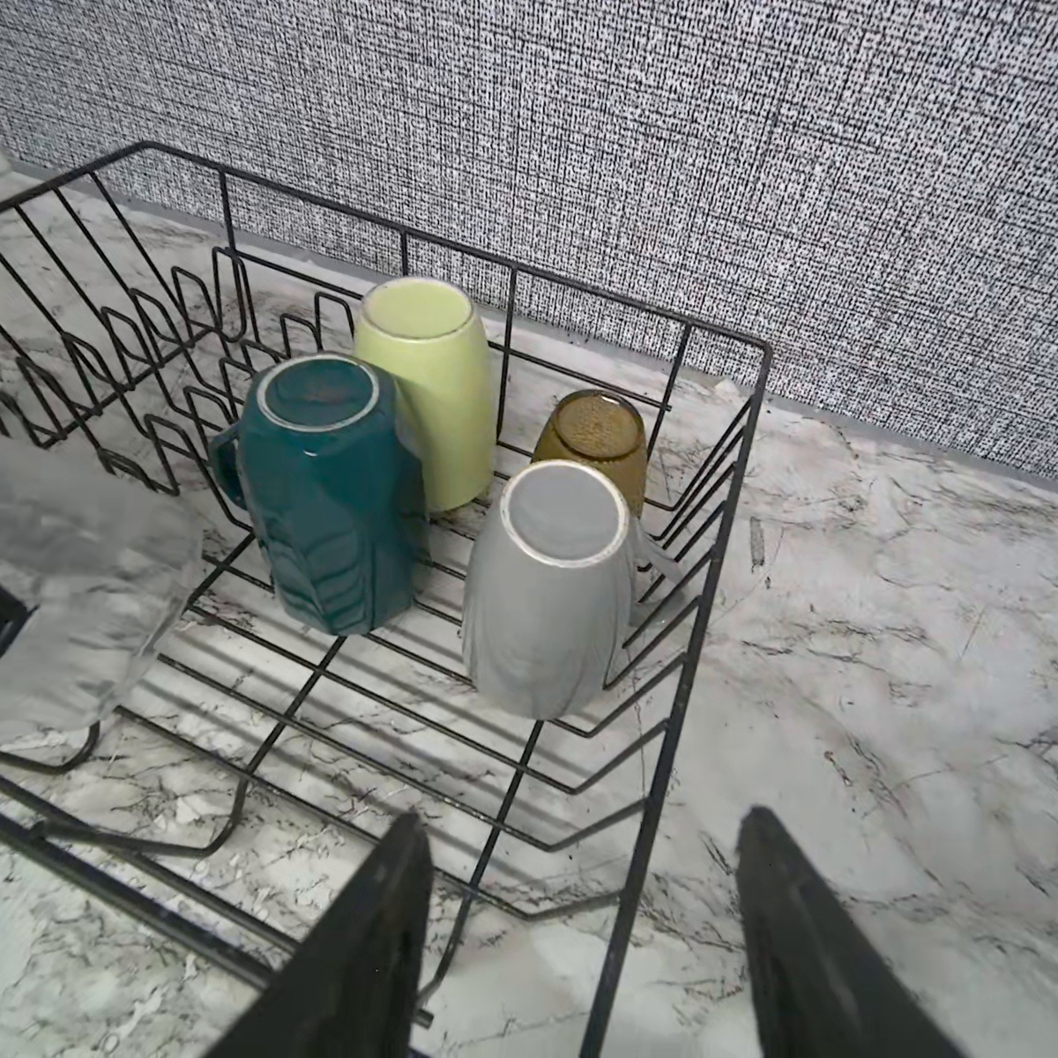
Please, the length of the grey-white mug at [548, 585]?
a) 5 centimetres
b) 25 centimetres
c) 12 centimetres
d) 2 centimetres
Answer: c)
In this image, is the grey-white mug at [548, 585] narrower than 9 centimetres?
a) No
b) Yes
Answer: b)
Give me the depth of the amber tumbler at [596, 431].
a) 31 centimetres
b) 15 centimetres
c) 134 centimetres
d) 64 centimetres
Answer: a)
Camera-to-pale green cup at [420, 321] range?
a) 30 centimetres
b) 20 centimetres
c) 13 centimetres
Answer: a)
